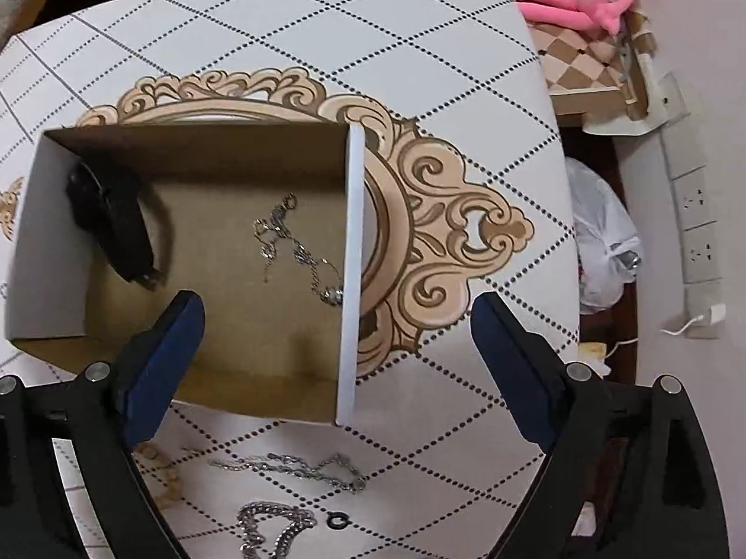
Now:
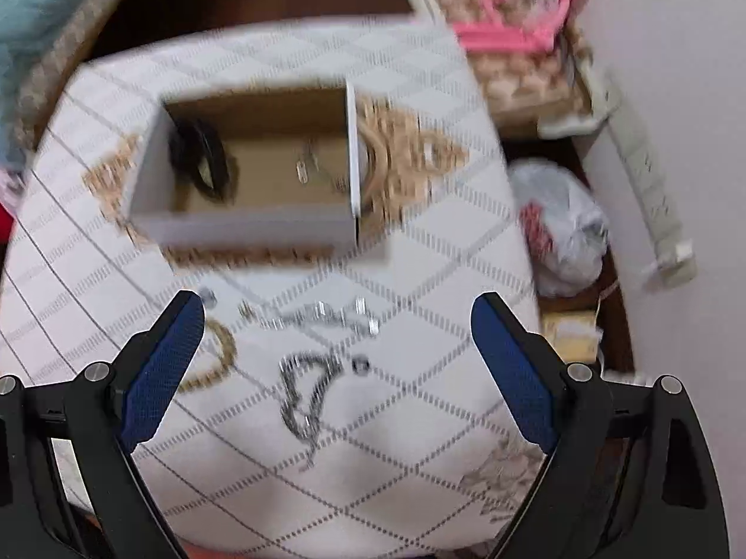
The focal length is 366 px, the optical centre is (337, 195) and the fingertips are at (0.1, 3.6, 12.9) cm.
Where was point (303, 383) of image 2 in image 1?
[267, 527]
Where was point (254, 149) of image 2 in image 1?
[200, 196]
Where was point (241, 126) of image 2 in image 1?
[182, 163]
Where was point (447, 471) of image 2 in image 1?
out of view
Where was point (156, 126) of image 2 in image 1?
[36, 175]
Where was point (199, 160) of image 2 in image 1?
[110, 223]
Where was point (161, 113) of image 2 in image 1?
[46, 150]
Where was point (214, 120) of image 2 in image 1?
[137, 156]
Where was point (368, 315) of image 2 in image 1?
[354, 470]
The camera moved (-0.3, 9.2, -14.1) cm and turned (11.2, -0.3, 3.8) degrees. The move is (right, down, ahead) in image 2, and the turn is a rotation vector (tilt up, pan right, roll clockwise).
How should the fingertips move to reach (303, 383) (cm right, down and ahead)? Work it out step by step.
Match in image 1: (267, 527)
Lens distortion: too large to triangulate
Depth ≈ 25.1 cm
Right of the camera ≈ -2.6 cm
Down from the camera ≈ 14.3 cm
Offset = (right, down, depth) − fingertips = (-2.6, 14.3, 25.1) − (0.1, 3.6, 12.9) = (-2.7, 10.7, 12.2) cm
If I closed now, would that point be between the fingertips? no
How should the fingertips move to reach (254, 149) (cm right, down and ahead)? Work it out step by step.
Match in image 1: (200, 196)
Lens distortion: small
Corrected for the turn = (200, 196) rotated by (-11.2, 0.3, -3.8) degrees = (202, 278)
Parallax in y = 278 − 149 = 129 px
Pixels from centre = 278 − 195 = 83 px
Depth = (focal length × move down − pixels from centre × move ahead) ÷ parallax = (366 × 9.2 − 83 × (-14.1)) ÷ 129 = (3367.2 − (-1170.3)) ÷ 129 = 4537.5 ÷ 129 = 35.2 cm
Right of the camera ≈ -8.1 cm
Down from the camera ≈ -4.6 cm
Offset = (right, down, depth) − fingertips = (-8.1, -4.6, 35.2) − (0.1, 3.6, 12.9) = (-8.2, -8.2, 22.3) cm
If I closed now, would that point be between the fingertips? no
